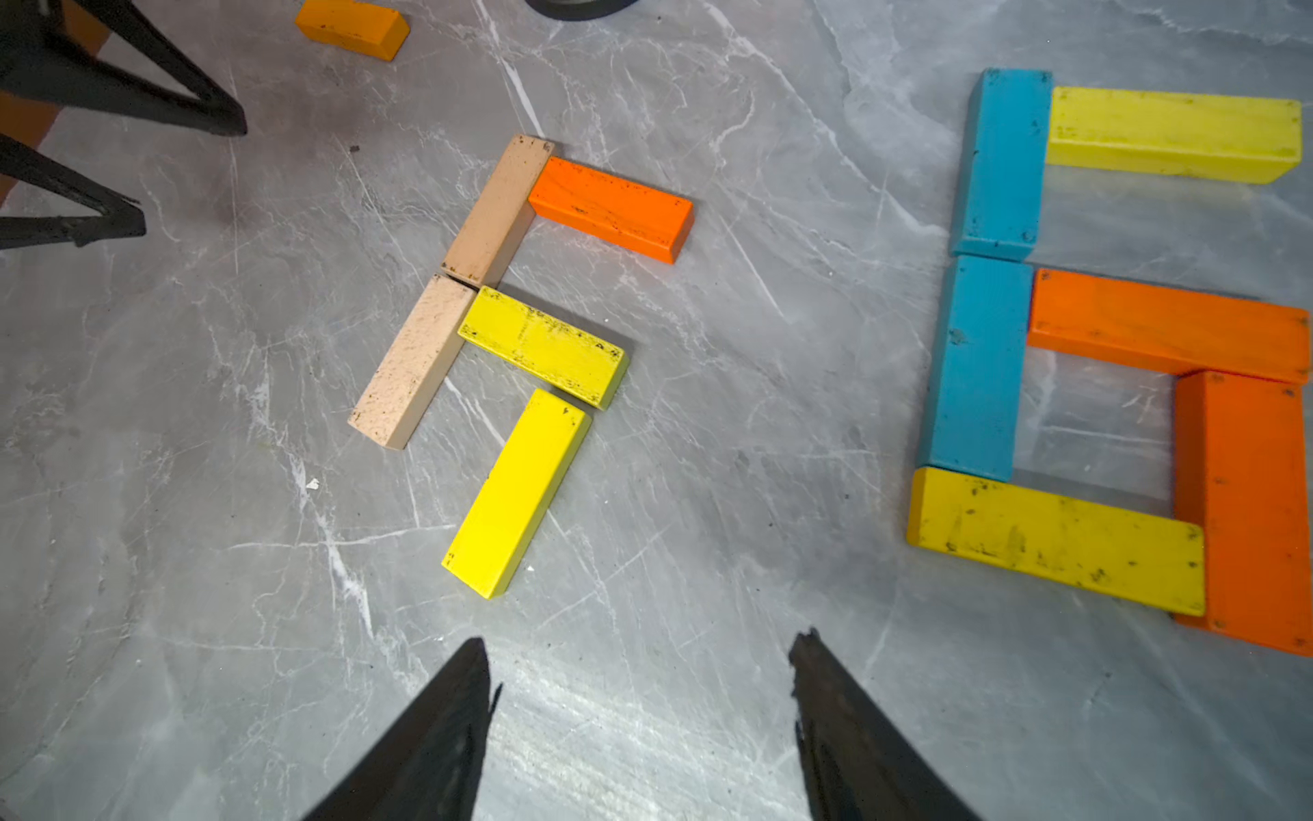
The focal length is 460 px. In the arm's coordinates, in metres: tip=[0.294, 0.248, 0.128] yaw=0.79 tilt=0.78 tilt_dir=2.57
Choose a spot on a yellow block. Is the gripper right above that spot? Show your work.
Yellow block: at (1115, 551)
Going straight down, the gripper lands at: (696, 603)
Offset right in the picture: about 0.154 m
Offset up in the picture: about 0.021 m
Picture right, in the arm's axes = (cos(yaw), sin(yaw)) = (cos(0.79), sin(0.79)) = (0.704, 0.710)
Picture up, in the arm's axes = (-sin(yaw), cos(yaw)) = (-0.710, 0.704)
Move = offset right * picture right + offset up * picture up = 0.154 * (0.704, 0.710) + 0.021 * (-0.710, 0.704) = (0.094, 0.124) m
Goal = tip + move = (0.294, 0.248) + (0.094, 0.124) = (0.388, 0.372) m
Distance to move = sqrt(0.094^2 + 0.124^2) = 0.156 m
Lined up (within 0.02 m)? 0.156 >= 0.02, so no
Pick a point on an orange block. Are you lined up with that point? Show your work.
Orange block: at (631, 215)
Going straight down, the gripper lands at: (696, 603)
Offset right in the picture: about -0.028 m
Offset up in the picture: about 0.179 m
Picture right, in the arm's axes = (cos(yaw), sin(yaw)) = (cos(0.79), sin(0.79)) = (0.704, 0.710)
Picture up, in the arm's axes = (-sin(yaw), cos(yaw)) = (-0.710, 0.704)
Move = offset right * picture right + offset up * picture up = -0.028 * (0.704, 0.710) + 0.179 * (-0.710, 0.704) = (-0.147, 0.106) m
Goal = tip + move = (0.294, 0.248) + (-0.147, 0.106) = (0.147, 0.354) m
Distance to move = sqrt((-0.147)^2 + 0.106^2) = 0.181 m
Lined up (within 0.02 m)? 0.181 >= 0.02, so no
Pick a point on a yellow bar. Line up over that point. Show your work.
Yellow bar: at (489, 542)
Going straight down, the gripper lands at: (696, 603)
Offset right in the picture: about -0.095 m
Offset up in the picture: about 0.023 m
Picture right, in the arm's axes = (cos(yaw), sin(yaw)) = (cos(0.79), sin(0.79)) = (0.704, 0.710)
Picture up, in the arm's axes = (-sin(yaw), cos(yaw)) = (-0.710, 0.704)
Move = offset right * picture right + offset up * picture up = -0.095 * (0.704, 0.710) + 0.023 * (-0.710, 0.704) = (-0.083, -0.051) m
Goal = tip + move = (0.294, 0.248) + (-0.083, -0.051) = (0.211, 0.197) m
Distance to move = sqrt((-0.083)^2 + (-0.051)^2) = 0.097 m
Lined up to begin with (within 0.02 m)? 0.097 >= 0.02, so no
